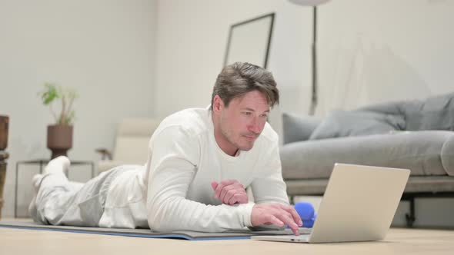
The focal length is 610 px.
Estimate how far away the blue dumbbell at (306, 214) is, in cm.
260.2
